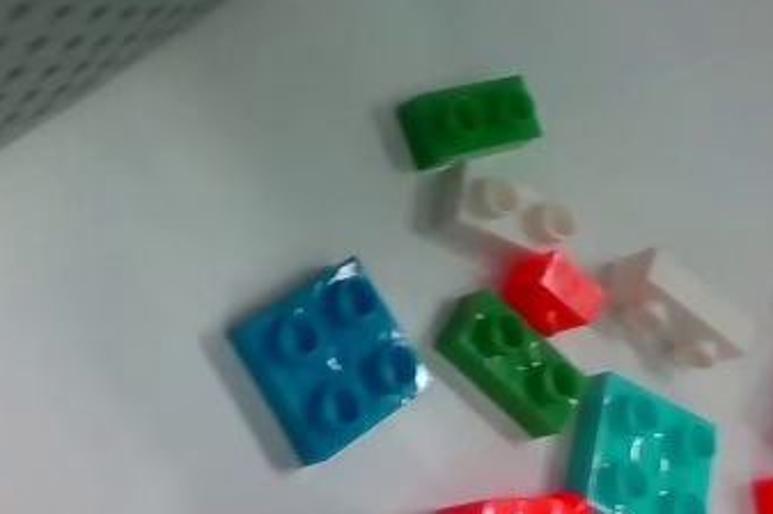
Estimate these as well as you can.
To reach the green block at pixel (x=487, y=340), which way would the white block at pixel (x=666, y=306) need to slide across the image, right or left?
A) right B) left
B) left
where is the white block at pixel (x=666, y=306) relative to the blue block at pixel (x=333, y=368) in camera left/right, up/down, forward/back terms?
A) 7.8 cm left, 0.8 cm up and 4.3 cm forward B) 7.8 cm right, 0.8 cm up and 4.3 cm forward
B) 7.8 cm right, 0.8 cm up and 4.3 cm forward
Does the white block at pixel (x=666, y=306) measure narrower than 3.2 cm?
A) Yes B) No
A) Yes
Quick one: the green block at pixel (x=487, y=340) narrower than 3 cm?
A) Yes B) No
A) Yes
